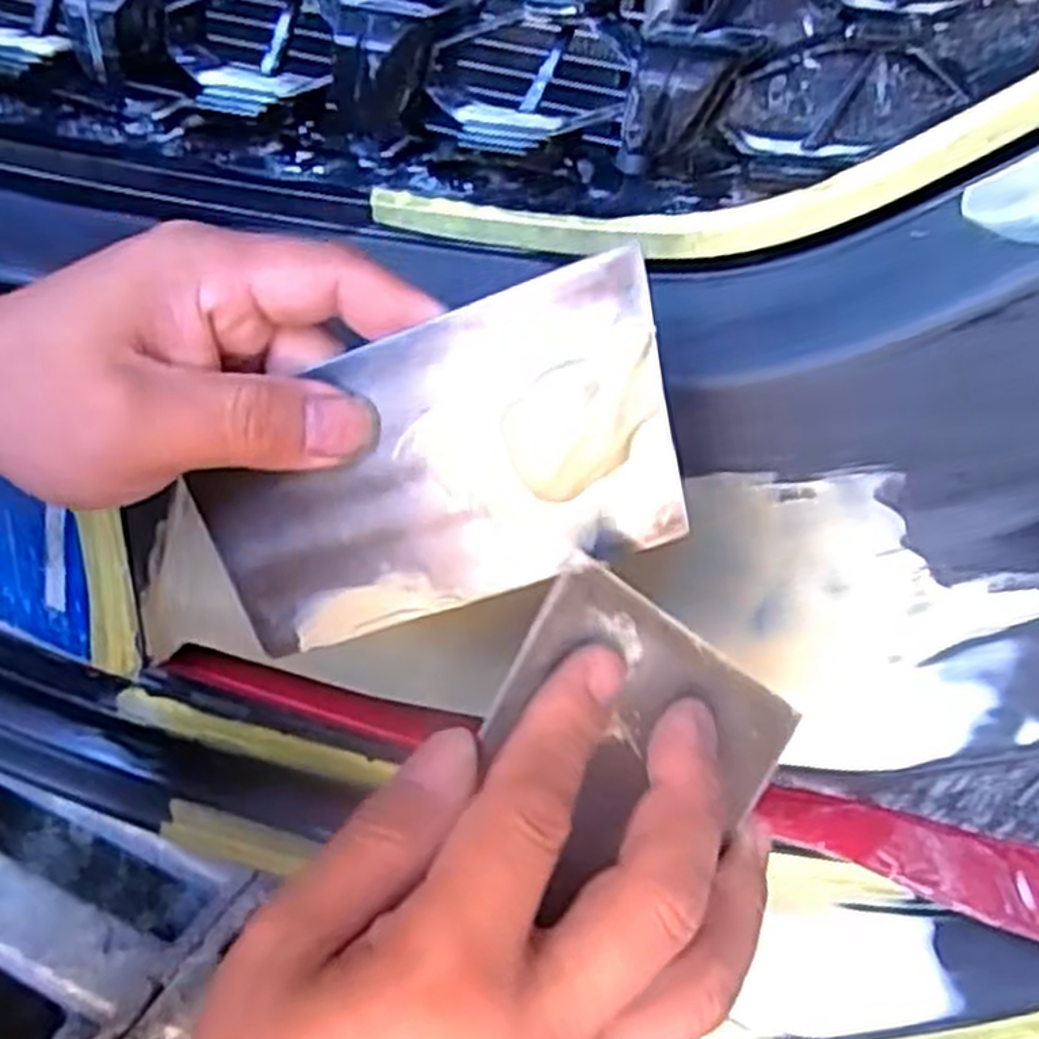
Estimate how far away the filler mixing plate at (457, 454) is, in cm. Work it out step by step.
Endpoints: (204, 526), (662, 373)
True size ≈ 12.7 cm
Apparent size = sqrt((662 - 204)^2 + (526 - 373)^2) = 483 px
Focal length ≈ 980 px
Distance = focal length * true size / apparent size = 980 * 12.7 / 483 = 25.8 cm
